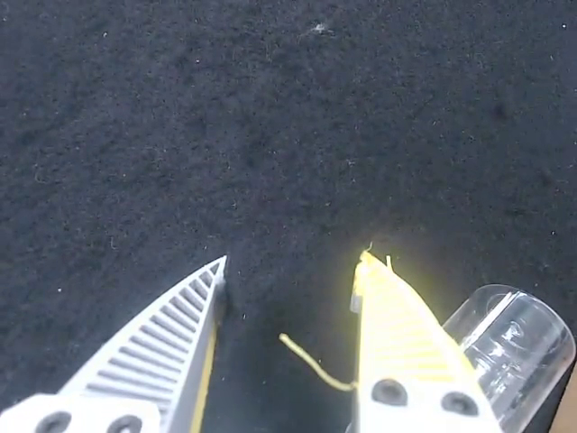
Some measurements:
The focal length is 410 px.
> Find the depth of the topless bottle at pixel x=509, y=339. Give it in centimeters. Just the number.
15.1
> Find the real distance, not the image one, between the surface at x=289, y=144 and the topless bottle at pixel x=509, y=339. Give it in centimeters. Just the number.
12.3
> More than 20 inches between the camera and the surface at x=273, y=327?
No
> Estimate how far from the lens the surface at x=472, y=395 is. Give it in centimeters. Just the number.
7.8
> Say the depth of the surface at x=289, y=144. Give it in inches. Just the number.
7.9
